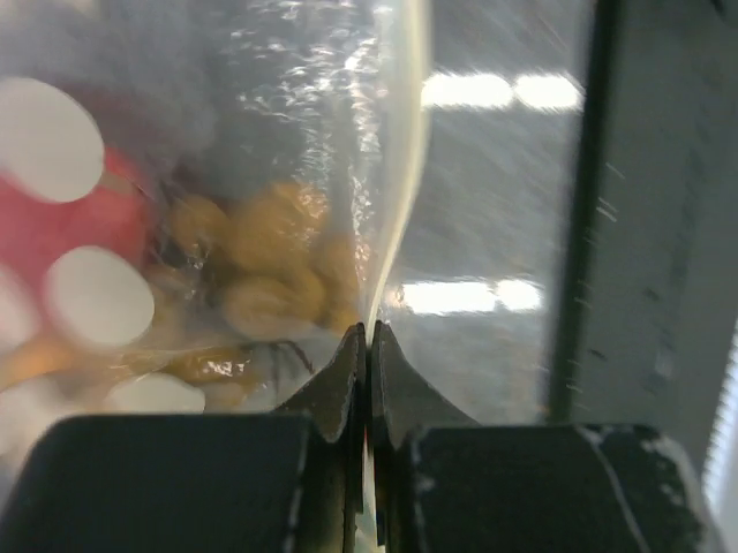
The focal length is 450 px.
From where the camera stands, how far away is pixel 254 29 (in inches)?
9.52

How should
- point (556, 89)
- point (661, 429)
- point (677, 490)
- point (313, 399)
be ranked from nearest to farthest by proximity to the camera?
point (677, 490) → point (313, 399) → point (556, 89) → point (661, 429)

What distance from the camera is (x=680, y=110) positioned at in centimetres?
26.9

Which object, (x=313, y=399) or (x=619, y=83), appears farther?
(x=619, y=83)

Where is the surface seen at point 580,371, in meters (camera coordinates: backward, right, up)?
(-0.307, 0.140, -0.064)

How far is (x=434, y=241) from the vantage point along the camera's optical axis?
27.7cm

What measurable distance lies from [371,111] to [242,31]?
8.1 centimetres

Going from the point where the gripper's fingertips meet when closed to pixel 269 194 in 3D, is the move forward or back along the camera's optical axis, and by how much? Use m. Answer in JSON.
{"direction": "forward", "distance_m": 0.104}

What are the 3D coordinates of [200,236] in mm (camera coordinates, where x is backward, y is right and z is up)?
(-246, -96, 23)

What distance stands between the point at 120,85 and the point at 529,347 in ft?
0.95

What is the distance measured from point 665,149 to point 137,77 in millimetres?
310

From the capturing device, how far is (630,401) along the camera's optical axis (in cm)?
31.4

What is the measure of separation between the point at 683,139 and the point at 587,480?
0.31m

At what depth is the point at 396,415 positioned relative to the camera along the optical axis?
77mm

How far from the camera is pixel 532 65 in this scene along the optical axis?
0.26 metres

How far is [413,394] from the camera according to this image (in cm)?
8.9

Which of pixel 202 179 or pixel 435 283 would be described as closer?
pixel 202 179

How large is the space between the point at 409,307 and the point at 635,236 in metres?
0.15

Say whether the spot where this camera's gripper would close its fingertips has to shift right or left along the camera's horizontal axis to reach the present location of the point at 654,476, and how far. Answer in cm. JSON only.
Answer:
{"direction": "right", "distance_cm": 2.1}

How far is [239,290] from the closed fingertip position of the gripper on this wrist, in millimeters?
119

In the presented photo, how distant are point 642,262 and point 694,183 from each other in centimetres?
5.7

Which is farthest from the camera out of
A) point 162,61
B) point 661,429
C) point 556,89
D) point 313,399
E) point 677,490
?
point 661,429

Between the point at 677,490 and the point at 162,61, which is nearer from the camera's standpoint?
the point at 677,490

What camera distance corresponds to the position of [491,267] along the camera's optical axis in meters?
0.28

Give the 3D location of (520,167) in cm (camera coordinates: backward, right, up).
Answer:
(-27.1, 8.7, 6.7)

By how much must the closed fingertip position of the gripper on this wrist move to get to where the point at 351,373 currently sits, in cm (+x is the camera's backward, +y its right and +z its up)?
(4.8, -0.4, -0.3)

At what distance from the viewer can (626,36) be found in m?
0.26
